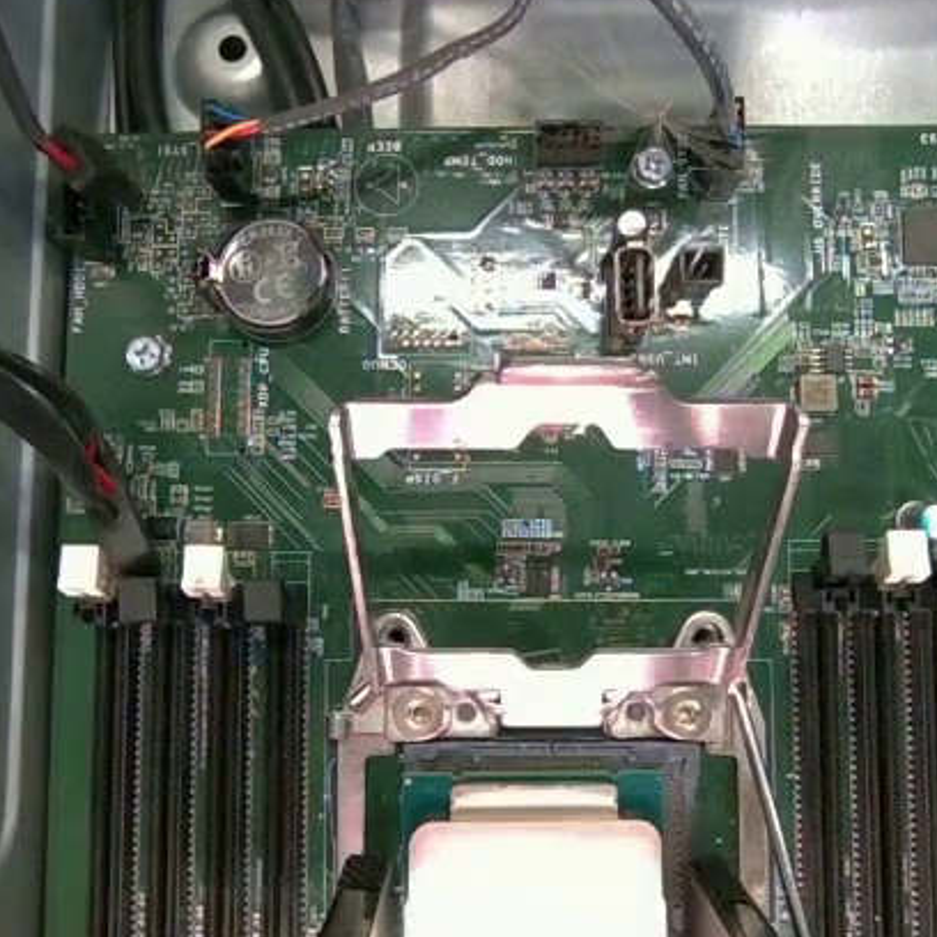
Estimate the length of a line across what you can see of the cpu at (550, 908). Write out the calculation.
Physical size ≈ 4.3 cm
Edge pixels: (403, 908), (667, 908)
Size in pixels = 667 - 403 = 264 px
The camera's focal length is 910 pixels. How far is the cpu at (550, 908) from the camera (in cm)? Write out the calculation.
Distance = focal length * physical size / size in pixels = 910 * 4.3 / 264 = 14.8 cm
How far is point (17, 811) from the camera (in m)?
0.157
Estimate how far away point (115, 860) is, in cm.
15.9
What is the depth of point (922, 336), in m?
0.168
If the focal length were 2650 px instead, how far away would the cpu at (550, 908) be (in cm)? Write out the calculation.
Distance = focal length * physical size / size in pixels = 2650 * 4.3 / 264 = 43.2 cm
